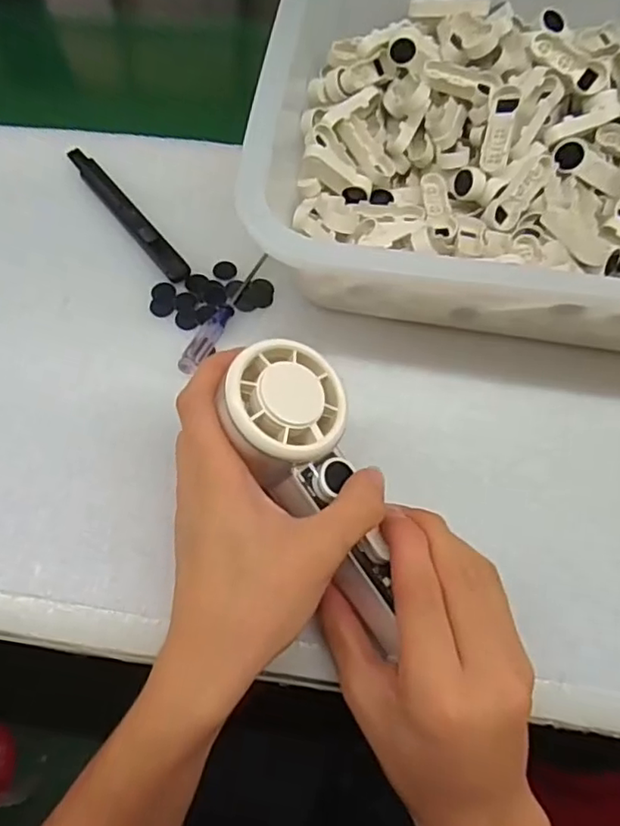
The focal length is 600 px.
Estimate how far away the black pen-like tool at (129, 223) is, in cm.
40.1
